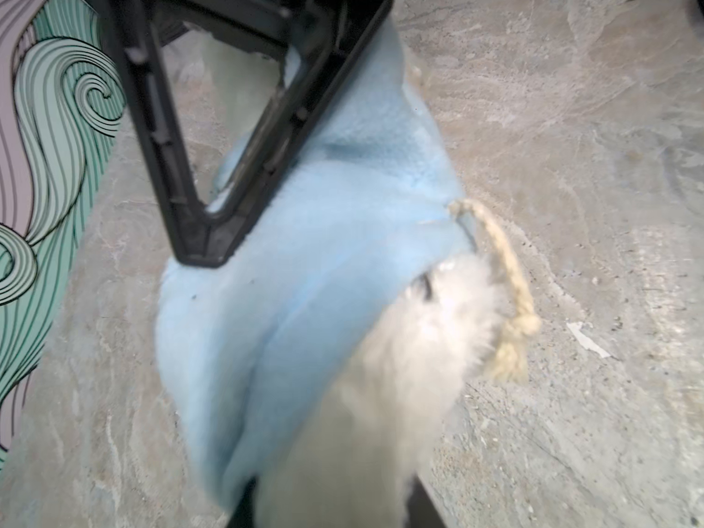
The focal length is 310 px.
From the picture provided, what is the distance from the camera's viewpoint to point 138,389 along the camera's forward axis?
30.8cm

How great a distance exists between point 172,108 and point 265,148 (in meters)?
0.023

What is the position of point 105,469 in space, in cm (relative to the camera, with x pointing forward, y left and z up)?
(29.1, 25.0, -19.4)

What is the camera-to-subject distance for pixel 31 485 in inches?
12.95

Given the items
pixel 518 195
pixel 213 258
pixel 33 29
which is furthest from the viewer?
pixel 33 29

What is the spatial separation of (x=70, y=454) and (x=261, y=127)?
1.440 ft

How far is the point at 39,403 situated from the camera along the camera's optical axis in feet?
1.225

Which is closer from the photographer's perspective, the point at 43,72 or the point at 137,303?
the point at 137,303

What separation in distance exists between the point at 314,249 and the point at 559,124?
0.754 ft

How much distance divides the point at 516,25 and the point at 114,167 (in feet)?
1.889

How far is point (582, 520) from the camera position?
0.158m

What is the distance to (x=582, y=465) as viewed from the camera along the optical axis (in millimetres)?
164

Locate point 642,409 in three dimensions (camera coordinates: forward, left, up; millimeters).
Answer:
(164, -144, -68)

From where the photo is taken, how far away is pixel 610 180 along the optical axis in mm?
204

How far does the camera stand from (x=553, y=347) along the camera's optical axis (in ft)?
0.609

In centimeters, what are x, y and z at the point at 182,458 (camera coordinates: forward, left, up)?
(25.9, 15.0, -16.0)

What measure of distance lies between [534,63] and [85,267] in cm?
58.0

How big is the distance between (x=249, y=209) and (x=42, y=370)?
20.69 inches

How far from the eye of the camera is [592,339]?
0.180 meters

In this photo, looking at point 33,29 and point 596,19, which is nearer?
point 596,19

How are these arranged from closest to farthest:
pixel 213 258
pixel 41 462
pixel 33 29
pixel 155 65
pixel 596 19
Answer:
pixel 155 65
pixel 213 258
pixel 596 19
pixel 41 462
pixel 33 29

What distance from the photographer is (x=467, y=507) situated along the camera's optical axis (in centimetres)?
17.5

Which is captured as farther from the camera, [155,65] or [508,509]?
[508,509]
